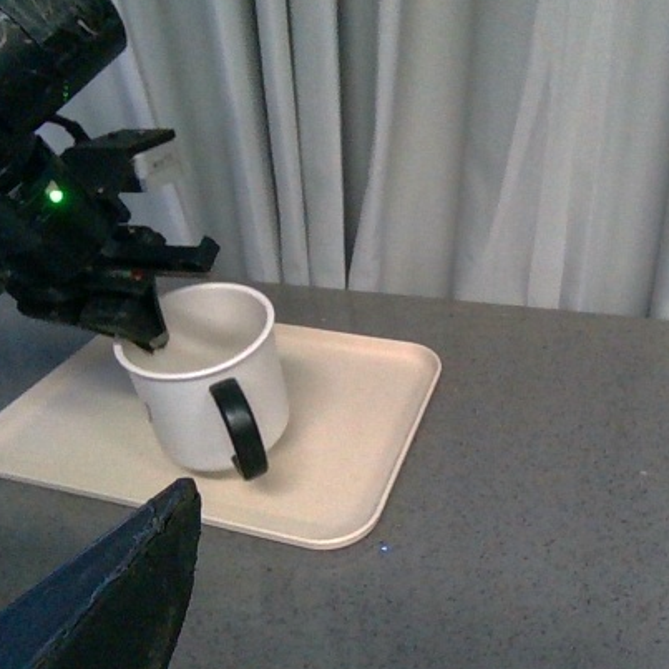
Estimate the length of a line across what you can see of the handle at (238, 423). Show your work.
Actual span ≈ 6.3 cm
Edges: (224, 380), (256, 477)
Apparent span = sqrt((256 - 224)^2 + (477 - 380)^2) = 102 px
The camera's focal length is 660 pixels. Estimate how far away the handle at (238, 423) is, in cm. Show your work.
Distance = focal length * actual span / apparent span = 660 * 6.3 / 102 = 40.8 cm
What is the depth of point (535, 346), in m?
0.61
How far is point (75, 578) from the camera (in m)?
0.07
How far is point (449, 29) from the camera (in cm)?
54.4
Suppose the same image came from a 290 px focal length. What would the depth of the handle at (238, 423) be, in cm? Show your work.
Distance = focal length * actual span / apparent span = 290 * 6.3 / 102 = 17.9 cm
